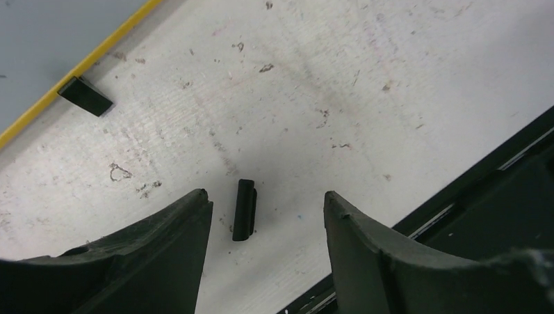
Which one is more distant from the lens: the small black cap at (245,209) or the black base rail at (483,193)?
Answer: The black base rail
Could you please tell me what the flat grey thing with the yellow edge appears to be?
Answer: It appears to be a panel or board, only partly in view.
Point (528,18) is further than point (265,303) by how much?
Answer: Around 1.9 in
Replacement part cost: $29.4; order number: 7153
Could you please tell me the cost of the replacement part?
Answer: It costs $29.4.
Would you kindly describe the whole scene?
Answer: Two dark gripper fingers reach in from the bottom over a pale, marked surface, with a small black piece lying near them. Another small black piece sits at the upper left beside a grey area with a yellow border. A long dark rail-like structure runs diagonally along the lower right.
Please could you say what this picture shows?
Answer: It shows a gripper above a scuffed, light-coloured surface with two small black pieces on it.
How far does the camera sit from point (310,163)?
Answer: Around 8.8 in
